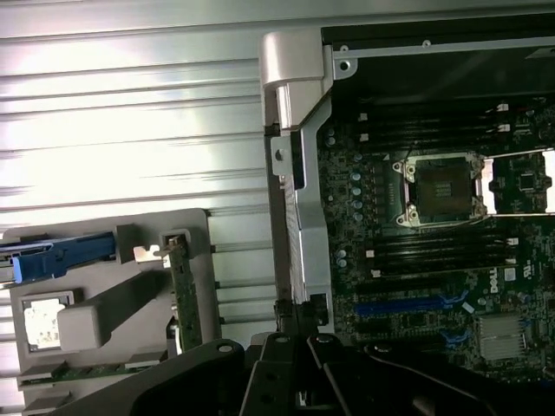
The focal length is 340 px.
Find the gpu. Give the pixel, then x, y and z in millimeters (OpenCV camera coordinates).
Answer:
[185, 299], at (-82, 78, 306)

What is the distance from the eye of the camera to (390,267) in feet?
1.149

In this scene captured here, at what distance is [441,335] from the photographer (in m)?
0.357

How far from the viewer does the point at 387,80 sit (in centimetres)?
26.9

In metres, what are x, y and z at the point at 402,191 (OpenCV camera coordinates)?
(0.130, -0.022, 0.352)

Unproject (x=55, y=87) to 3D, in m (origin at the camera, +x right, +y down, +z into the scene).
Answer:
(-0.239, -0.135, 0.365)

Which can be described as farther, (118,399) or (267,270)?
(267,270)

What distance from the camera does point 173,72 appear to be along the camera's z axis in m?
0.364

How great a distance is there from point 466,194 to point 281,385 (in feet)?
1.117

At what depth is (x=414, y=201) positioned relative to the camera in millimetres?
351

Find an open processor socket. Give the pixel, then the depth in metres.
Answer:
[442,186], 0.352 metres

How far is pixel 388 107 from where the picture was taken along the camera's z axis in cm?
34.7

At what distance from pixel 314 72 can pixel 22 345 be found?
40.2 centimetres

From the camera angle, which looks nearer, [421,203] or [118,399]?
[118,399]

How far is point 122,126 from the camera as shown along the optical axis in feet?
1.201

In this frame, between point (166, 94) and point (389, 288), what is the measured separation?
1.027 feet

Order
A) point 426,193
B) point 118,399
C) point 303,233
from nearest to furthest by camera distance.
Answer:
point 118,399
point 303,233
point 426,193

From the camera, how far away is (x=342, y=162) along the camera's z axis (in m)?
0.350

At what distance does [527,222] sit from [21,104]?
55.6 centimetres
